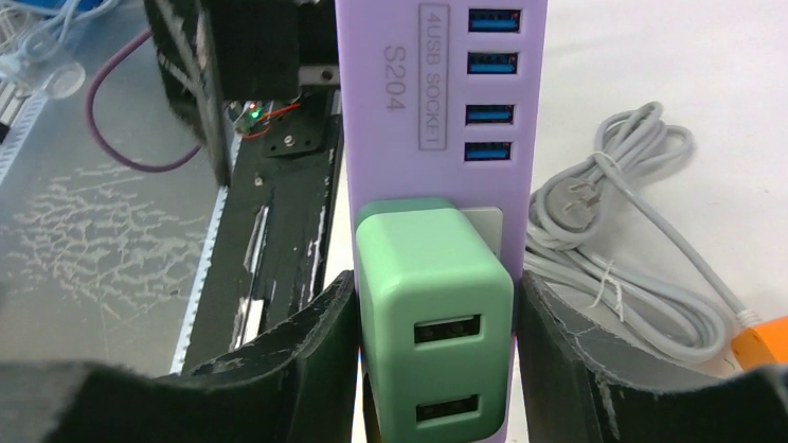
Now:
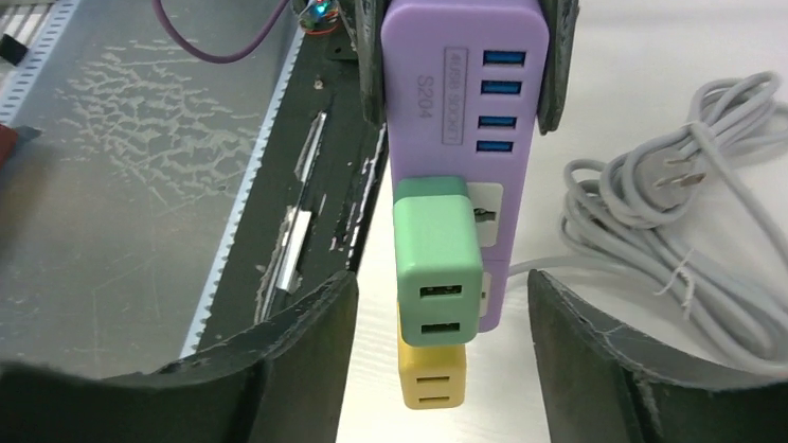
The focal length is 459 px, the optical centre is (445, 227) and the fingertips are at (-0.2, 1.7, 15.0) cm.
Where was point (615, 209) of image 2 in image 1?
[536, 236]
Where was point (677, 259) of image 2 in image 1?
[601, 270]
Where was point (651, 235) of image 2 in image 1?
[574, 254]
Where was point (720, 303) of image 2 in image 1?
[647, 303]
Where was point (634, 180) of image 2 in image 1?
[546, 209]
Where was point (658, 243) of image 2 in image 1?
[581, 259]
